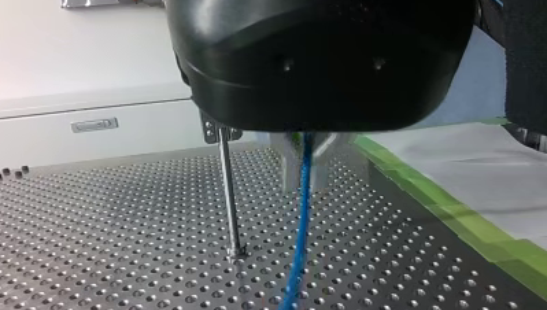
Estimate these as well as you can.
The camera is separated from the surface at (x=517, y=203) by 43 cm.
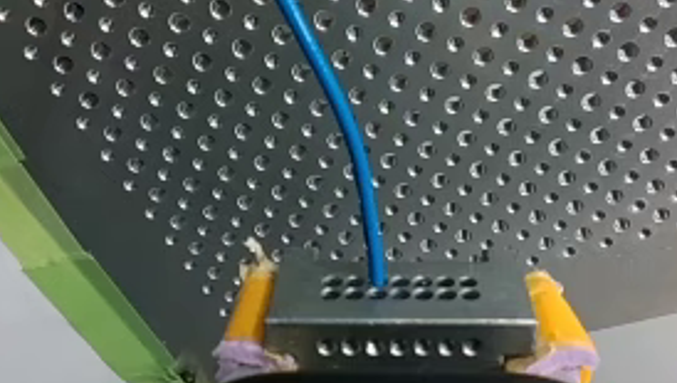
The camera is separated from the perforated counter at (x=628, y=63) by 32 cm.
